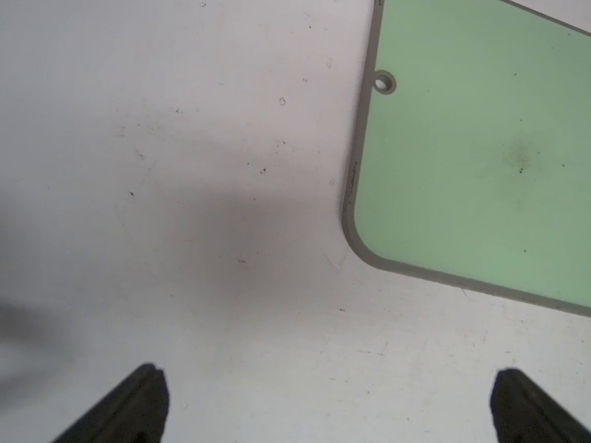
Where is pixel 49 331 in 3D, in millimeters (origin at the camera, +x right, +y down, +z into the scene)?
(-116, 48, 187)

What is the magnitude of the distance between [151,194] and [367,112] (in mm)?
141

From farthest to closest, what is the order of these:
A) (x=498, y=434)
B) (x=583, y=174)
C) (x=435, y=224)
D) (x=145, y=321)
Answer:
(x=583, y=174), (x=435, y=224), (x=145, y=321), (x=498, y=434)

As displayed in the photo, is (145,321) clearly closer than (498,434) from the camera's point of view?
No

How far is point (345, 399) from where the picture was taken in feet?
0.644

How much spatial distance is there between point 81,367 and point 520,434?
7.36 inches

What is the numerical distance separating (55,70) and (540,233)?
1.055ft

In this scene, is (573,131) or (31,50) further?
(573,131)

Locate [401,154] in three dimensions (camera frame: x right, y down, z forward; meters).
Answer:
(0.072, -0.043, 0.223)

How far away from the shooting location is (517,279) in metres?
0.216

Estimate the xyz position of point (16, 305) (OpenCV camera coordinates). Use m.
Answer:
(-0.132, 0.036, 0.188)

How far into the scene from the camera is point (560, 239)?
22.6cm

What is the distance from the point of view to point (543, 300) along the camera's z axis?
21.7 cm

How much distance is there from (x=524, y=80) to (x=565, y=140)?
5.5cm

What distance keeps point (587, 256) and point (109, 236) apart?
0.306m

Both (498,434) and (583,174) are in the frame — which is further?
(583,174)

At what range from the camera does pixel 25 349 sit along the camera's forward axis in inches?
7.27

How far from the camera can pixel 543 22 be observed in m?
0.267

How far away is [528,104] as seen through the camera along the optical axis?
0.246m

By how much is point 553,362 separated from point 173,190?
256 mm

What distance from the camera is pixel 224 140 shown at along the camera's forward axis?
21.6cm

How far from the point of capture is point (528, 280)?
21.7cm

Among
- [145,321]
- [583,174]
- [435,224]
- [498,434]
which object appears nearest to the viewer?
[498,434]
